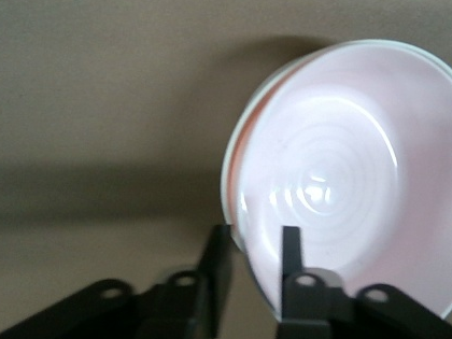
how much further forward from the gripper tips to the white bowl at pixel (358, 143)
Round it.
approximately 3 centimetres

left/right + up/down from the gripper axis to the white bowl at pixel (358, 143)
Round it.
right by 5 centimetres / up by 4 centimetres

